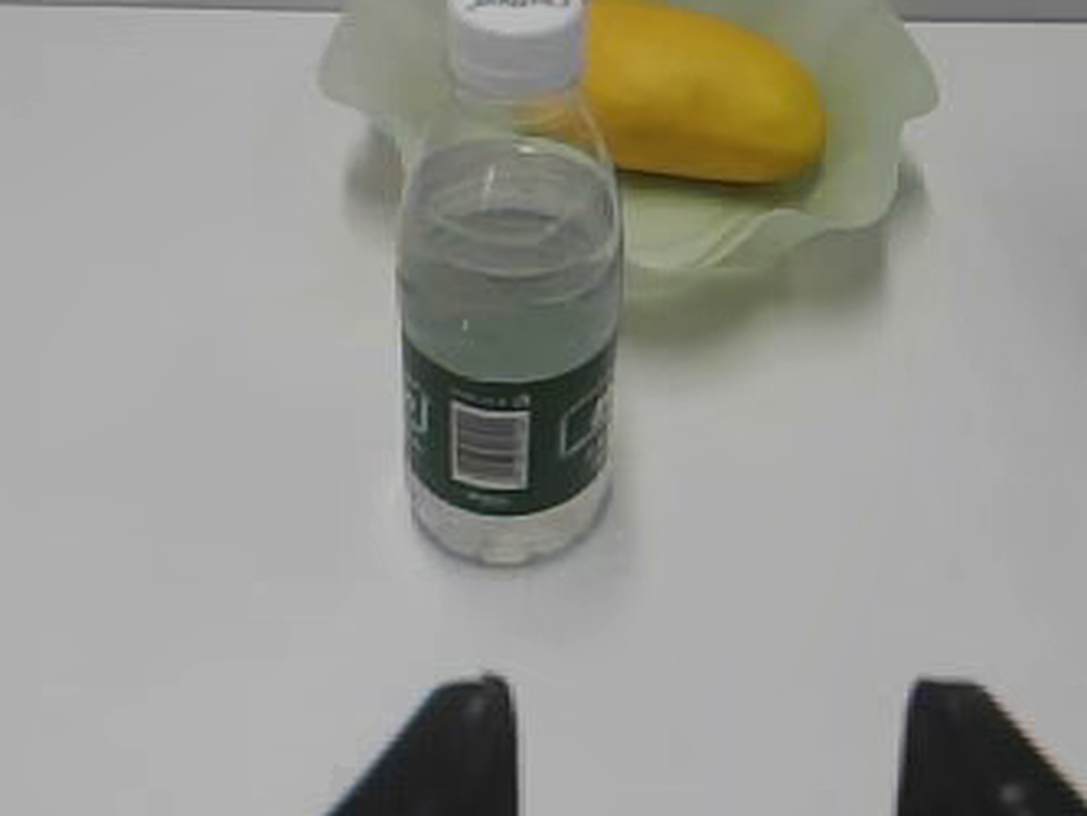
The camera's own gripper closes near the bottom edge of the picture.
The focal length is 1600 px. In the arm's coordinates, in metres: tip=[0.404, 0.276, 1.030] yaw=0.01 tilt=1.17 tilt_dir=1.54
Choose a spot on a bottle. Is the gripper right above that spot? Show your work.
Bottle: pixel (514, 246)
Going straight down, the gripper lands: below the picture
Offset right in the picture ≈ -0.028 m
Offset up in the picture ≈ 0.238 m
Picture right, in the arm's axes = (cos(yaw), sin(yaw)) = (cos(0.01), sin(0.01)) = (1.000, 0.010)
Picture up, in the arm's axes = (-sin(yaw), cos(yaw)) = (-0.010, 1.000)
Move = offset right * picture right + offset up * picture up = -0.028 * (1.000, 0.010) + 0.238 * (-0.010, 1.000) = (-0.030, 0.238) m
Target = tip + move = (0.404, 0.276) + (-0.030, 0.238) = (0.374, 0.514) m
Distance to move = sqrt((-0.030)^2 + 0.238^2) = 0.240 m
Lined up (within 0.02 m)? 0.240 >= 0.02, so no
